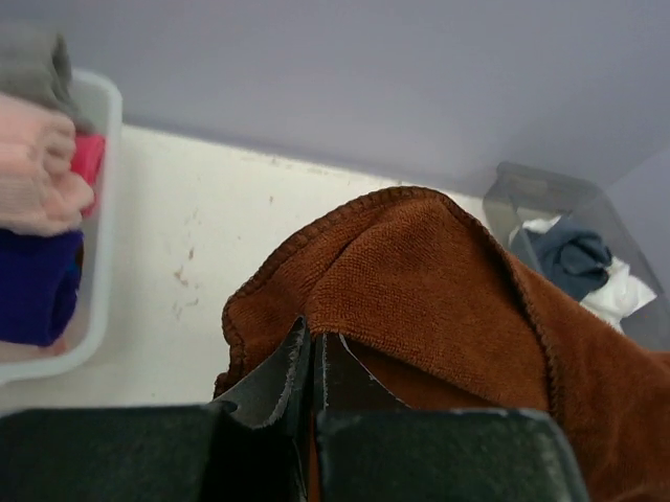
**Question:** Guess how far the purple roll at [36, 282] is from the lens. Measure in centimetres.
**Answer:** 30.6 cm

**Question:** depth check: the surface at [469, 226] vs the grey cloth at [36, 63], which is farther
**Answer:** The grey cloth at [36, 63]

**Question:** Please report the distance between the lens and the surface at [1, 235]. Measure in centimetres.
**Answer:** 30.4 cm

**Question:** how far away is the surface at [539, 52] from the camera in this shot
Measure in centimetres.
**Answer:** 57.1 cm

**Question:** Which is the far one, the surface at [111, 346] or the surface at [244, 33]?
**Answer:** The surface at [244, 33]

